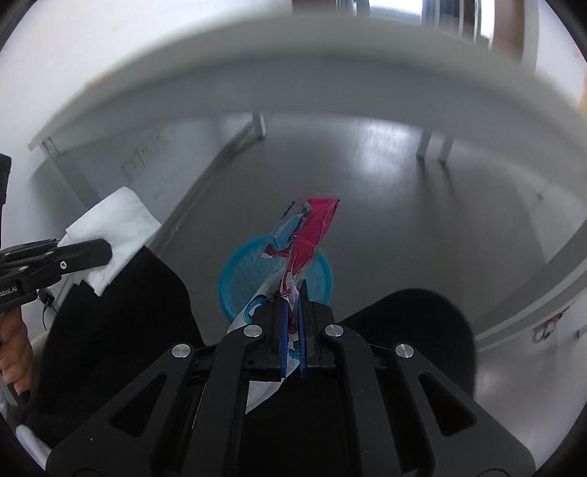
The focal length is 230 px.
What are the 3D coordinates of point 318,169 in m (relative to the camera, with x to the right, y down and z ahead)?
(0.130, -0.352, 1.123)

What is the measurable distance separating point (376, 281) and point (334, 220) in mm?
306

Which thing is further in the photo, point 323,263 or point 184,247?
point 184,247

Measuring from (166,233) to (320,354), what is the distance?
1.016 metres

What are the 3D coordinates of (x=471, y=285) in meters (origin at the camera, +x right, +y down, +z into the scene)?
(0.684, 0.188, 0.670)

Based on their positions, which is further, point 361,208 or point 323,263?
point 361,208

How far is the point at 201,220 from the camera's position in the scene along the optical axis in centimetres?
97.4

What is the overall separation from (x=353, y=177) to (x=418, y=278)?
57.9 cm

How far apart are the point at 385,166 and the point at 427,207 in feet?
1.089

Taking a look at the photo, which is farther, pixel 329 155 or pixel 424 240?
pixel 329 155

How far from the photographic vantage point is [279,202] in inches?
39.37

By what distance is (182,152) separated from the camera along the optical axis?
89.2 cm

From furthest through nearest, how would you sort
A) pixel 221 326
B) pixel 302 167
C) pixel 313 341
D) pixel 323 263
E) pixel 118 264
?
pixel 302 167, pixel 221 326, pixel 323 263, pixel 118 264, pixel 313 341

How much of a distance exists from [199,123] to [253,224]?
1.882 feet

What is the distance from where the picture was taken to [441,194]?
0.960 meters

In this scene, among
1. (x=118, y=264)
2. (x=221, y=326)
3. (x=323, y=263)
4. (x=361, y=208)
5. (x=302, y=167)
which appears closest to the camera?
(x=118, y=264)

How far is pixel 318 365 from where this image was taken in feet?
0.212

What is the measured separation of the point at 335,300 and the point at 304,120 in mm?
1297

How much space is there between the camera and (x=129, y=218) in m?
0.134

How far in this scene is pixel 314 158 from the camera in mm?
1183

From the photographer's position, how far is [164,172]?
816 mm

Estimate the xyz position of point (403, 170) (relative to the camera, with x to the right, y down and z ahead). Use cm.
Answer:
(58.7, -36.0, 108.2)

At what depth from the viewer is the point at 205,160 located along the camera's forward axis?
1069mm
